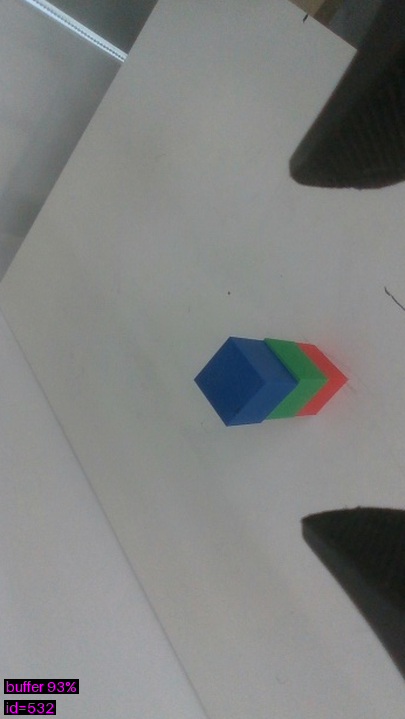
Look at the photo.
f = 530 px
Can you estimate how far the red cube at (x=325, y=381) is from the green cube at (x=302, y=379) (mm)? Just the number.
53

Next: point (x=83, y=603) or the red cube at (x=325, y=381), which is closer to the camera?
red cube at (x=325, y=381)

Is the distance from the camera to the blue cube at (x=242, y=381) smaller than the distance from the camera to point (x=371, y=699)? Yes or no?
yes

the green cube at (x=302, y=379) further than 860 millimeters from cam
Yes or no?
no

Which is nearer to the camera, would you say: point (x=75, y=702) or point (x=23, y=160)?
point (x=75, y=702)

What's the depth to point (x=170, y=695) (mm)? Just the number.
590

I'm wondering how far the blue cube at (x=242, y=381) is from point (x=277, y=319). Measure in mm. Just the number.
193

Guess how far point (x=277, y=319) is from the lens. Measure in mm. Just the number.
569

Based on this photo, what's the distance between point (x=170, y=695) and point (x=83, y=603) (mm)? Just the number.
137

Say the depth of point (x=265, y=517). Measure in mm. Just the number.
584

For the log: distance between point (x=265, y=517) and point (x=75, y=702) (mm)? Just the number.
264

